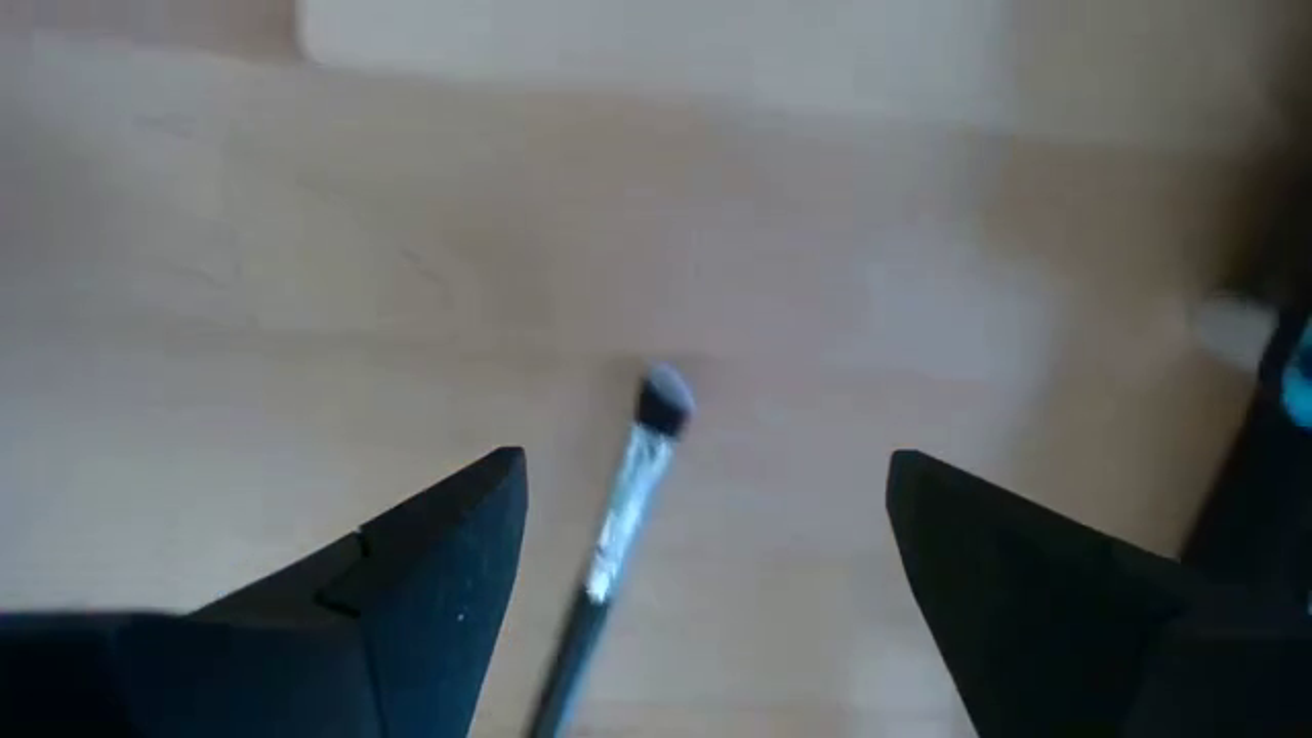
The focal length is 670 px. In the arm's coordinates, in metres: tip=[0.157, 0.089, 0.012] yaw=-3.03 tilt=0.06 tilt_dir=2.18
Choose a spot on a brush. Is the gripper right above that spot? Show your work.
Brush: at (667, 406)
Spot straight below the gripper: (701, 400)
Gap right in the image ≈ -0.007 m
Gap up in the image ≈ 0.000 m
Image right, in the arm's axes = (cos(yaw), sin(yaw)) = (cos(-3.03), sin(-3.03)) = (-0.994, -0.111)
Image up, in the arm's axes = (-sin(yaw), cos(yaw)) = (0.111, -0.994)
Move = gap right · image right + gap up · image up = -0.007 · (-0.994, -0.111) + 0.000 · (0.111, -0.994) = (0.007, 0.001) m
Target = tip + move = (0.157, 0.089) + (0.007, 0.001) = (0.164, 0.090) m
Length of the move = √(0.007² + 0.001²) = 0.007 m
Lined up (within 0.02 m)? 0.007 < 0.02, so yes
